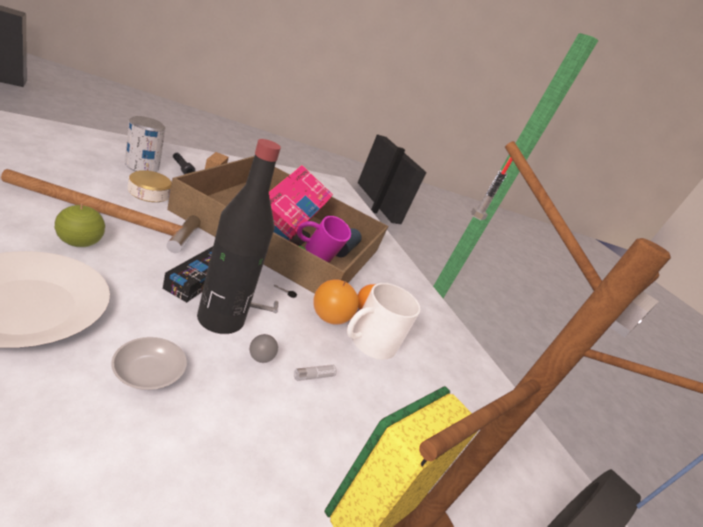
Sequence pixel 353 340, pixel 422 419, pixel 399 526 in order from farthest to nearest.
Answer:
pixel 353 340, pixel 399 526, pixel 422 419

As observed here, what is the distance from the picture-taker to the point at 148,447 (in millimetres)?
481

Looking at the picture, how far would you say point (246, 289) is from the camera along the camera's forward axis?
2.063 ft

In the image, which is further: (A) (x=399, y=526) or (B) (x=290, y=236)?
(B) (x=290, y=236)

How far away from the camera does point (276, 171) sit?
3.626 feet

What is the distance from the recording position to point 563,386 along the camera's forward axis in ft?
6.81

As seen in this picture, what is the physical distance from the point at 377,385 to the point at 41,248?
0.58 metres

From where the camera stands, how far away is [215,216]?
2.805 feet

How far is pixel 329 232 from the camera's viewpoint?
91.5 centimetres

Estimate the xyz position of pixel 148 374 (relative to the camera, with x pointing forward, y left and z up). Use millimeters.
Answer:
(552, 264, -144)

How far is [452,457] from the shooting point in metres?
0.28

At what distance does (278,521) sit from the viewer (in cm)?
46.6

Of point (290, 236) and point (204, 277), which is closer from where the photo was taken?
point (204, 277)

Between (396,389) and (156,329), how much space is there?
0.38m

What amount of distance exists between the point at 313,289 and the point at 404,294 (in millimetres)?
182

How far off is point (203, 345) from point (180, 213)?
0.37 metres

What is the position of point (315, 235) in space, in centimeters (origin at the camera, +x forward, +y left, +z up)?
(87.2, 7.5, 5.7)
